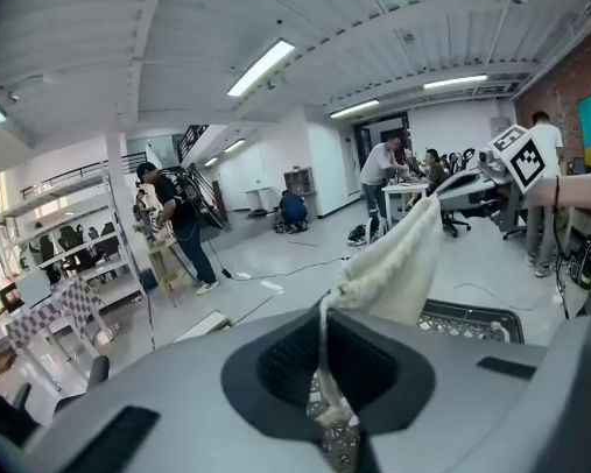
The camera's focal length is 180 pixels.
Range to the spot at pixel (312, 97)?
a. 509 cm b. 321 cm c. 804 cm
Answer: b.
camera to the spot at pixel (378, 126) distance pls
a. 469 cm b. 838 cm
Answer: a.
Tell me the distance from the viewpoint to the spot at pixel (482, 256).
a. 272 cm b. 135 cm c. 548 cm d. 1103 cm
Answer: b.
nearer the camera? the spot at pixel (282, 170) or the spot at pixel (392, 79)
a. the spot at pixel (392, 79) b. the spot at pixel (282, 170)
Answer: a.
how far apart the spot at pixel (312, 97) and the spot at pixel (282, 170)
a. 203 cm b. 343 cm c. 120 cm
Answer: a.
